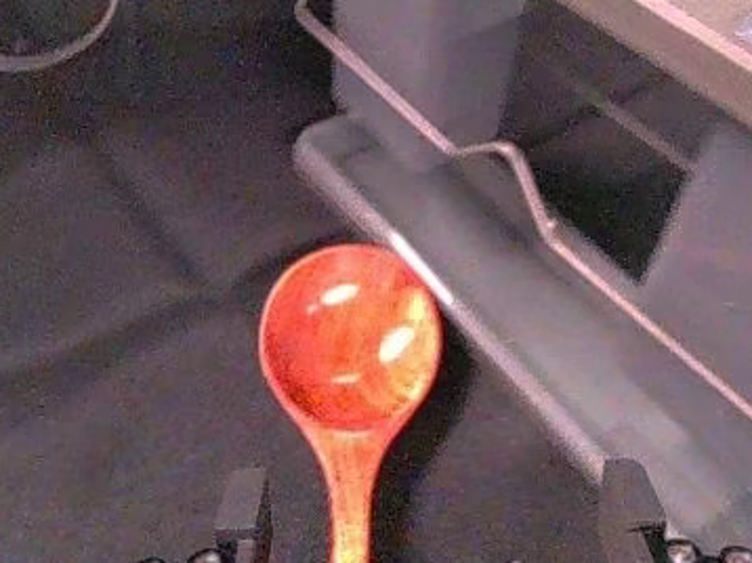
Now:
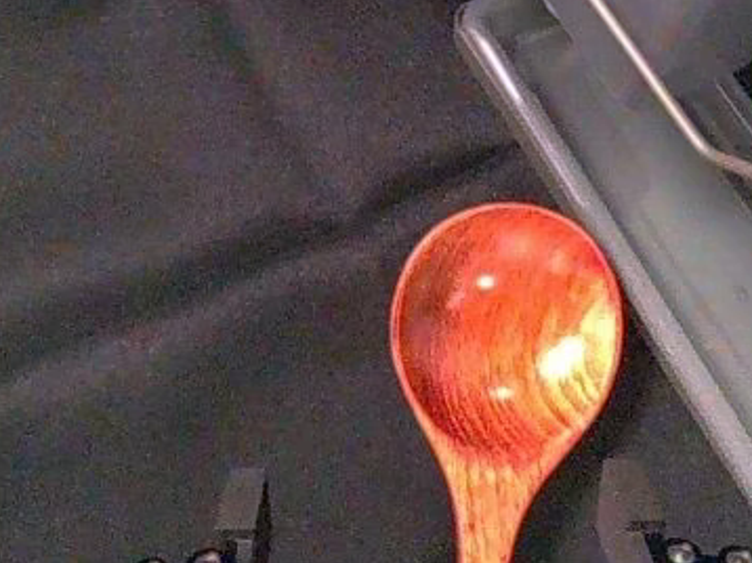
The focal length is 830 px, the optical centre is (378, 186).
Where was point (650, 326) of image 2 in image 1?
[466, 333]
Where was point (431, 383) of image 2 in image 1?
[295, 381]
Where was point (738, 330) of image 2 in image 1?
[530, 324]
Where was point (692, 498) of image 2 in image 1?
[515, 452]
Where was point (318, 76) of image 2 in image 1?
[191, 200]
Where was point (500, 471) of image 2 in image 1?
[357, 439]
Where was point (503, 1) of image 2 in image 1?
[327, 128]
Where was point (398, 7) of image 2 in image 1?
[250, 148]
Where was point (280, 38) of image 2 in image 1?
[160, 177]
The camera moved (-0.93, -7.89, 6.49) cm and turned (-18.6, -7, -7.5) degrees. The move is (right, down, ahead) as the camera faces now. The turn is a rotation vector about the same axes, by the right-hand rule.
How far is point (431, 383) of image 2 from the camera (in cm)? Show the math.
In image 1: (295, 381)
Lens distortion: small
Corrected for the turn = (295, 381) rotated by (18.6, 7, 7.5) degrees = (391, 102)
Parallax in y = 102 − 383 = -281 px
Pixels from centre = 102 − 186 = -84 px
Depth = (focal length × move down − pixels from centre × move ahead) / parallax = (830 × (-7.89) − (-84) × 6.49) / (-281) = (-6548.7 − (-545.16)) / (-281) = -6003.54 / (-281) = 21.4 cm
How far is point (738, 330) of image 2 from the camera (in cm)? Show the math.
In image 1: (530, 324)
Lens distortion: small
Corrected for the turn = (530, 324) rotated by (18.6, 7, 7.5) degrees = (635, 79)
Parallax in y = 79 − 330 = -251 px
Pixels from centre = 79 − 186 = -107 px
Depth = (focal length × move down − pixels from centre × move ahead) / parallax = (830 × (-7.89) − (-107) × 6.49) / (-251) = (-6548.7 − (-694.43)) / (-251) = -5854.27 / (-251) = 23.3 cm
